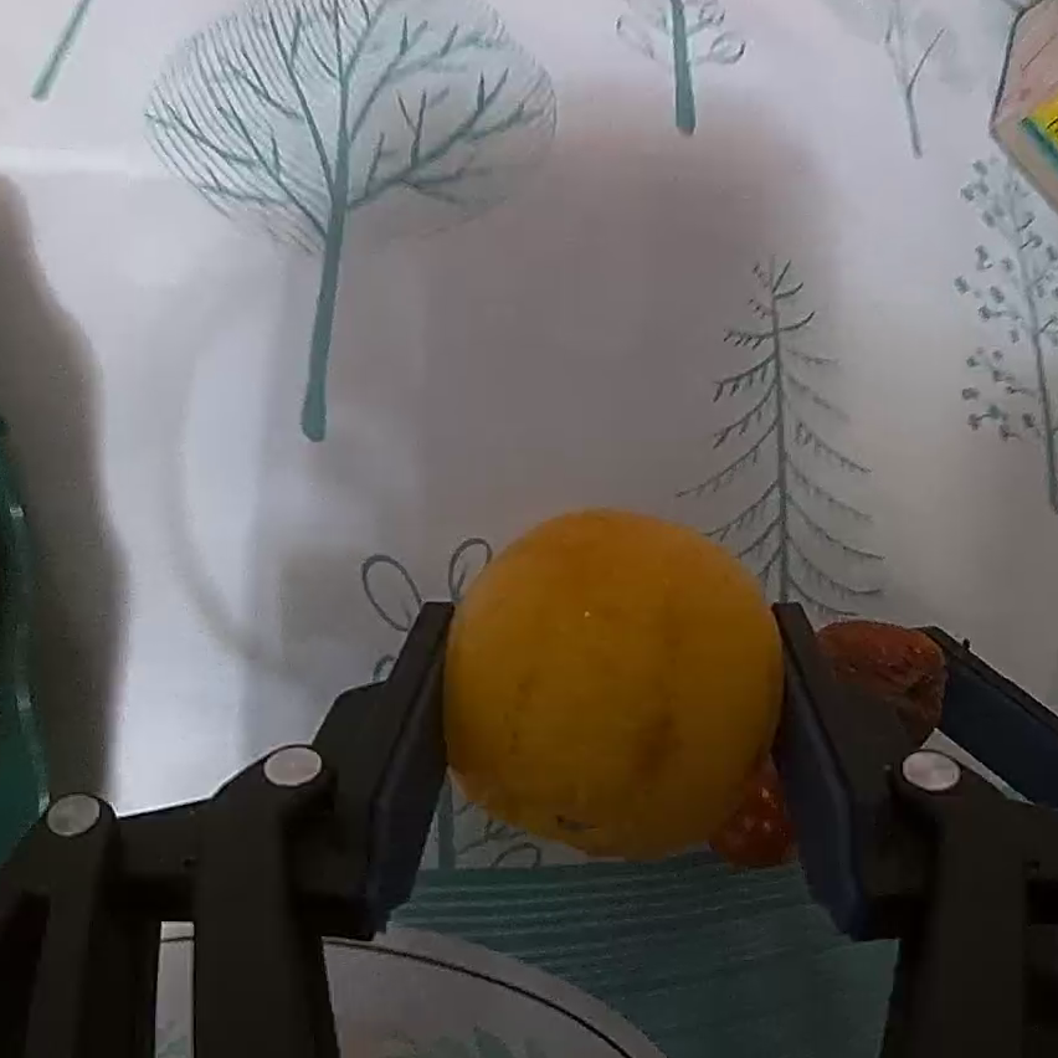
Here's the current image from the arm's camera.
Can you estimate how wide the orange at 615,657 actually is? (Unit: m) approximately 0.046 meters
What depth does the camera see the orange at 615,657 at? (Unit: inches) approximately 3.6 inches
